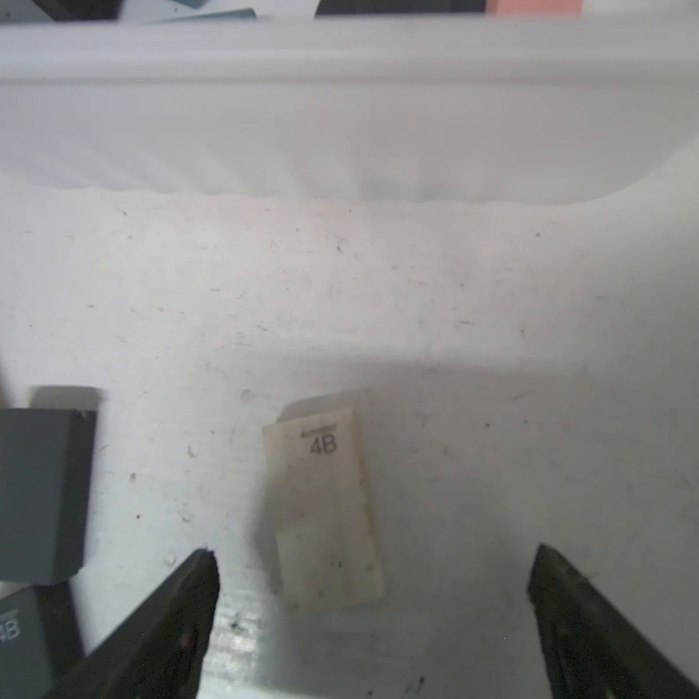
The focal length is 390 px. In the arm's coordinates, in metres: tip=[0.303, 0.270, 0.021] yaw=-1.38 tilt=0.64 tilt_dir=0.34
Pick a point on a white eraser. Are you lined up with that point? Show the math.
White eraser: at (325, 508)
Spot straight below the gripper: (374, 565)
Offset right in the image ≈ -0.013 m
Offset up in the image ≈ 0.013 m
Image right, in the arm's axes = (cos(yaw), sin(yaw)) = (cos(-1.38), sin(-1.38)) = (0.190, -0.982)
Image up, in the arm's axes = (-sin(yaw), cos(yaw)) = (0.982, 0.190)
Move = offset right * image right + offset up * image up = -0.013 * (0.190, -0.982) + 0.013 * (0.982, 0.190) = (0.010, 0.015) m
Goal = tip + move = (0.303, 0.270) + (0.010, 0.015) = (0.313, 0.285) m
Distance to move = sqrt(0.010^2 + 0.015^2) = 0.018 m
Lined up (within 0.02 m)? 0.018 < 0.02, so yes
